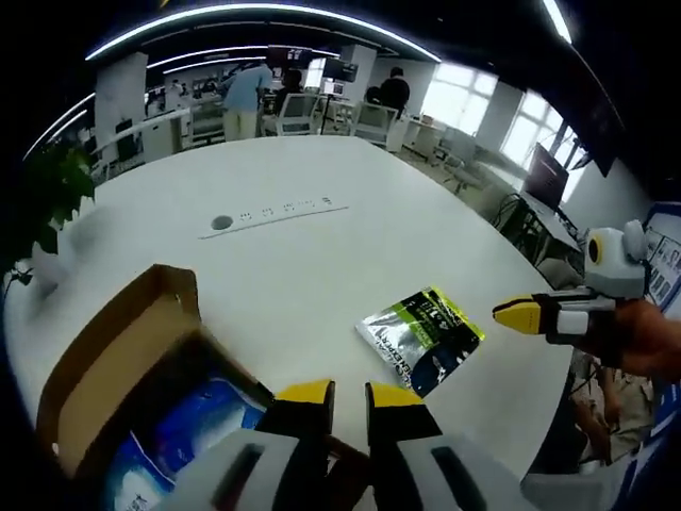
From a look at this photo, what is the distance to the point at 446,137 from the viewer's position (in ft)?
9.638

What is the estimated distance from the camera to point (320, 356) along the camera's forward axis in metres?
0.230

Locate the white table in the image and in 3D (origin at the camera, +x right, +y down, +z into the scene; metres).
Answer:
(319,266), at (-0.044, -0.015, 0.318)

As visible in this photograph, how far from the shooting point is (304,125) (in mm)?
2031

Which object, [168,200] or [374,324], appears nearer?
[374,324]

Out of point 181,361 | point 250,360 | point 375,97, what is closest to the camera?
point 181,361

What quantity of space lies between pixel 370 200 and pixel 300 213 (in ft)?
0.569

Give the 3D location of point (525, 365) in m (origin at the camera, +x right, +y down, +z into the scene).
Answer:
(0.288, 0.146, 0.266)

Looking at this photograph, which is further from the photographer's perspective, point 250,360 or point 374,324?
point 374,324

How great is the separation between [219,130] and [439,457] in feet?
9.791

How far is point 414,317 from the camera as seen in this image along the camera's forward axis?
285 millimetres

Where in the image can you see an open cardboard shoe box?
(106,351)

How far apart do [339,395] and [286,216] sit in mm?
306

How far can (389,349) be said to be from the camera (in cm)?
25.1

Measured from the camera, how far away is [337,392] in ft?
0.678

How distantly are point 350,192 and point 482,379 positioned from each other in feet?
1.493

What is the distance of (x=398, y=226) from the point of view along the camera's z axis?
43.8cm

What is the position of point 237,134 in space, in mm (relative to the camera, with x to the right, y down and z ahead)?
(-1096, -1384, 1652)

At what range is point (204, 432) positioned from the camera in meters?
0.107

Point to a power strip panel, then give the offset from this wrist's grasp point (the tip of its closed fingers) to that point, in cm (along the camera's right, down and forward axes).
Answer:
(277, 213), offset (-13.2, -16.7, 25.9)
